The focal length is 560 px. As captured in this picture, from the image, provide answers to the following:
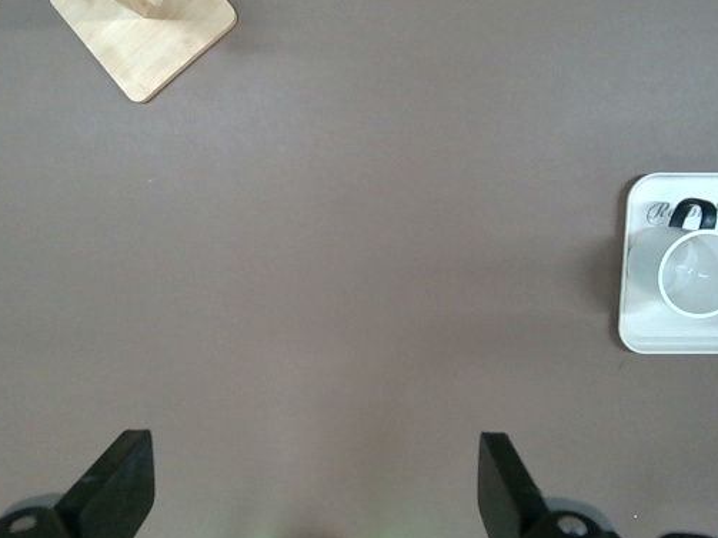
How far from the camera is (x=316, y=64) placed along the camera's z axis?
0.638 metres

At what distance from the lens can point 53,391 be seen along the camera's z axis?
710 mm

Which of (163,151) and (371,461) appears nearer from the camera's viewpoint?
(163,151)

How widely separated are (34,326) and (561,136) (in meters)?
0.692

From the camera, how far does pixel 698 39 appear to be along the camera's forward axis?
631 millimetres

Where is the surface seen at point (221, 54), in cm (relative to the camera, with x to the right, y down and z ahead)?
(-16.1, -25.1, 63.7)

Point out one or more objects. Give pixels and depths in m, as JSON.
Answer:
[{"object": "cup", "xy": [703, 273], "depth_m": 0.663}, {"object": "tray", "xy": [687, 334], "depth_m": 0.689}]

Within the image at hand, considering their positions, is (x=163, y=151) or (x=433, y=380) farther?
(x=433, y=380)

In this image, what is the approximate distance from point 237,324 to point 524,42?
1.579ft

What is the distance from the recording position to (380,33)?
0.632 m

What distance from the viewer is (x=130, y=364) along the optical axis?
0.703 meters

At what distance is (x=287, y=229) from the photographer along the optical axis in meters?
0.672

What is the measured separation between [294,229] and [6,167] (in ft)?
1.184

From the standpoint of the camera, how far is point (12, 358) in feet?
2.304

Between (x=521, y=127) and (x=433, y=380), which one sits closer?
(x=521, y=127)

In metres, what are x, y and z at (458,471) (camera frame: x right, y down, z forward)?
(0.129, 0.263, 0.725)

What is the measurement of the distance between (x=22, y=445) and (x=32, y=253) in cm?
26.0

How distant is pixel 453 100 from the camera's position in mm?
645
